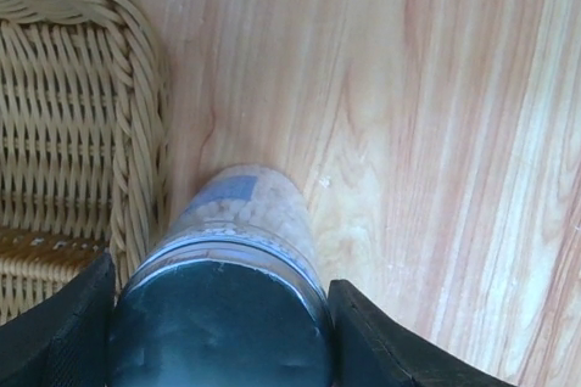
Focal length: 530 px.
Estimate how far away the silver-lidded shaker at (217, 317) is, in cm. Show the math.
True size ~ 5.1 cm
Opposite edges: (112, 317), (329, 317)
Size in pixels = 329 - 112 = 217 px
Depth = focal length * true size / size in pixels = 530 * 5.1 / 217 = 12.5 cm
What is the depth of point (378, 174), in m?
0.259
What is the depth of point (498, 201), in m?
0.255
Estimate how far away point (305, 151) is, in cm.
26.1
